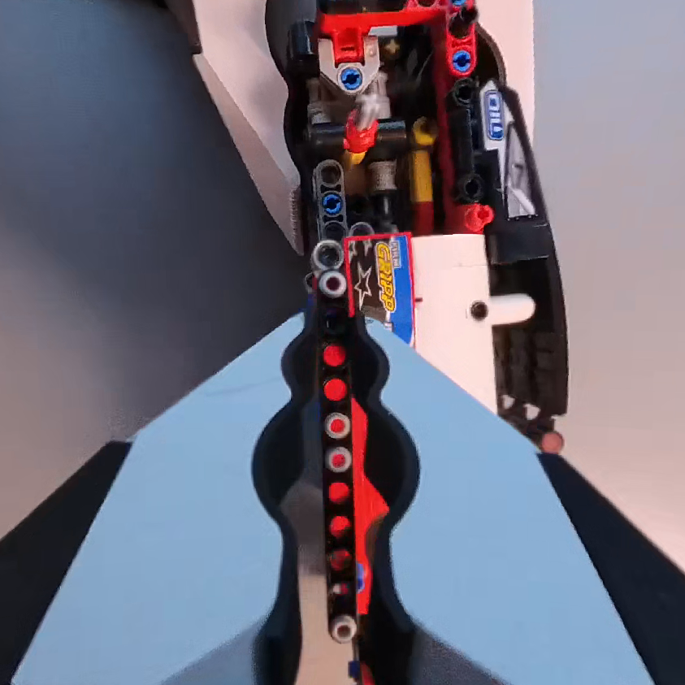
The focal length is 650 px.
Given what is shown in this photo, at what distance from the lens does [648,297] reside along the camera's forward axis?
0.980 feet

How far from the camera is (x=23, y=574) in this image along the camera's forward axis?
0.074 metres

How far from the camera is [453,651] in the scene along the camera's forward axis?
6.5cm

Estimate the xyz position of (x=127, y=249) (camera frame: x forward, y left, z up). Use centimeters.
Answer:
(27.2, 8.8, 3.8)

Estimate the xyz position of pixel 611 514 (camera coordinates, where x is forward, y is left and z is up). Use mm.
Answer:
(83, -35, -22)

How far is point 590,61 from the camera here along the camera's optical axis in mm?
296

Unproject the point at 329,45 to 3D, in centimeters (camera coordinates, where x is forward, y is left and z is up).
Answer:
(17.9, 0.3, 7.8)

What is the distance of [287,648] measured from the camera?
7.1 cm

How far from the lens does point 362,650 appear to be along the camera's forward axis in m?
0.152

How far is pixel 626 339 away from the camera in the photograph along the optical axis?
29.7 cm

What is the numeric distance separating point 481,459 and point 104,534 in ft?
0.168

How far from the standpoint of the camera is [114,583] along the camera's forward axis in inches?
2.87

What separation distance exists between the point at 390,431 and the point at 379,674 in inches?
1.39

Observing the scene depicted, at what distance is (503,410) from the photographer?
187mm
